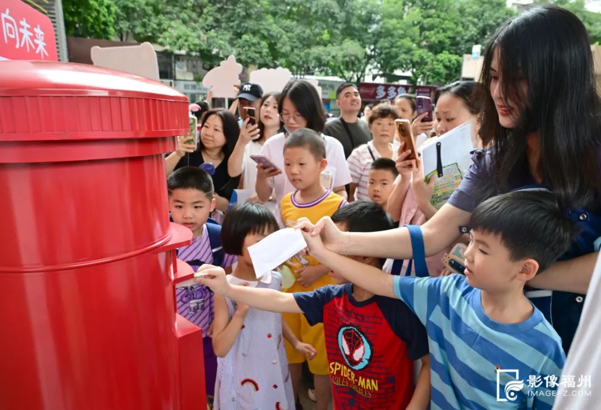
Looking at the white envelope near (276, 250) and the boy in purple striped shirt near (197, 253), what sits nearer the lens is the white envelope.
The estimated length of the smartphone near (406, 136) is 0.5 feet.
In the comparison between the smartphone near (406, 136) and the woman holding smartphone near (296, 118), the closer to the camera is the smartphone.
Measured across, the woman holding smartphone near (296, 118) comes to 1.2 feet.
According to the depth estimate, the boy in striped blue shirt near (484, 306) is 5.0 feet from the camera.
